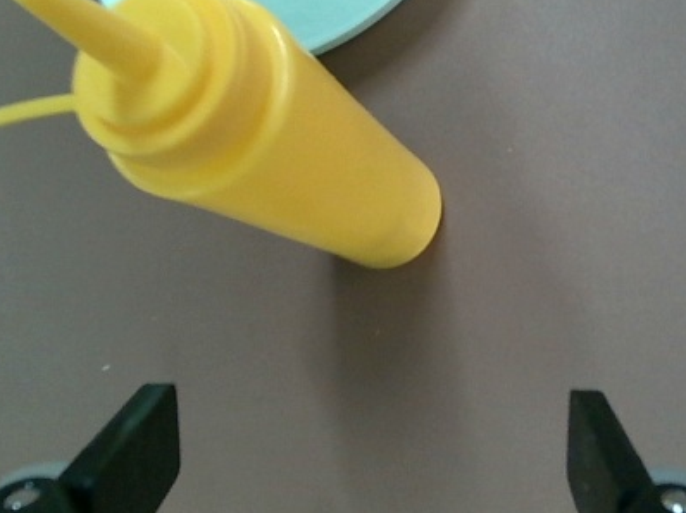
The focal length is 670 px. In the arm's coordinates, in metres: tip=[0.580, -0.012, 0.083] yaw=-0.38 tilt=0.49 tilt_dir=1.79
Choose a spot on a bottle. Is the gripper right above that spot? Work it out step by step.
Bottle: pixel (199, 93)
Going straight down, the gripper lands at: (458, 387)
Error right in the image ≈ -0.013 m
Error up in the image ≈ 0.059 m
Image right, in the arm's axes = (cos(yaw), sin(yaw)) = (cos(-0.38), sin(-0.38)) = (0.929, -0.371)
Image up, in the arm's axes = (-sin(yaw), cos(yaw)) = (0.371, 0.929)
Move = error right × image right + error up × image up = -0.013 × (0.929, -0.371) + 0.059 × (0.371, 0.929) = (0.010, 0.060) m
New position = tip + move = (0.580, -0.012) + (0.010, 0.060) = (0.590, 0.048) m
Length of the move = √(0.010² + 0.060²) = 0.061 m
Lined up (within 0.02 m)? 0.061 ≥ 0.02, so no
